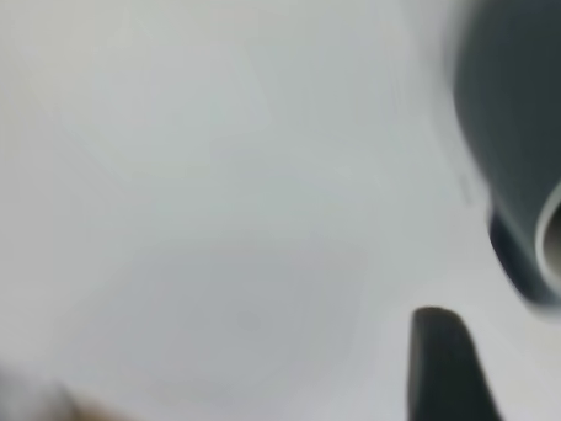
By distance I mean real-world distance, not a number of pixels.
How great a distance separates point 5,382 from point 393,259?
0.223 meters

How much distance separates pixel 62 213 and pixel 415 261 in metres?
0.176

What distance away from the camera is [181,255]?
0.367 meters

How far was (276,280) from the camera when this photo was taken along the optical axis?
38.7cm

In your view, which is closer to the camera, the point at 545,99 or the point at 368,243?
the point at 545,99

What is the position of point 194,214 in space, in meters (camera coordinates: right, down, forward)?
(-0.039, 0.002, 0.348)

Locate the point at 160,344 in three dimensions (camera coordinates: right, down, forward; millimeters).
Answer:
(-65, 73, 414)

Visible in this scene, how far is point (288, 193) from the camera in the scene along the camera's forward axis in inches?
13.56

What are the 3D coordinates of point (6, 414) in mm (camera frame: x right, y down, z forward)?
(-157, 117, 444)

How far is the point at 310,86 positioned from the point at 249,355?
18.6 centimetres

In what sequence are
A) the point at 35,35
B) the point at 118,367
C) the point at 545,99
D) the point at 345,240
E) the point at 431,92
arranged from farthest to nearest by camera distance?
the point at 118,367 > the point at 345,240 > the point at 431,92 > the point at 35,35 > the point at 545,99

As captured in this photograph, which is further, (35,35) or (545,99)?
(35,35)

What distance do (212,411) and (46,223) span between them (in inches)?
7.22

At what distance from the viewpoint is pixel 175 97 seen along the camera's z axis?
0.301 metres

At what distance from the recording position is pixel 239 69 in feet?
0.965

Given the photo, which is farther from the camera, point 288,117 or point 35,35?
point 288,117

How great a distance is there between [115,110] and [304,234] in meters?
0.112

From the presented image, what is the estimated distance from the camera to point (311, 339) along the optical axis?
1.399 ft

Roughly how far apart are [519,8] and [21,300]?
26.7 centimetres

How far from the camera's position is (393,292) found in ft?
1.327

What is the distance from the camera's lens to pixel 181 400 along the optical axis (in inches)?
17.92

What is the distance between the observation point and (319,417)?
48.7 centimetres

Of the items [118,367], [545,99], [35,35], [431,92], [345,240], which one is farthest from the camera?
[118,367]
